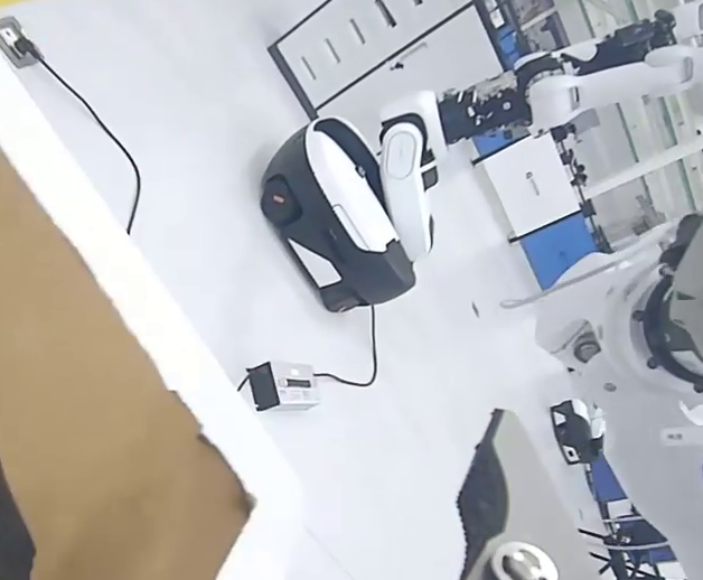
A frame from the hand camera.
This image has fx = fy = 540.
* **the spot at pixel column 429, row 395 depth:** 9.4 ft
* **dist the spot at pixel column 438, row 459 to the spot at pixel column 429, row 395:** 1.1 ft
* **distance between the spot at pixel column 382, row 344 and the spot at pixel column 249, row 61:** 4.5 ft
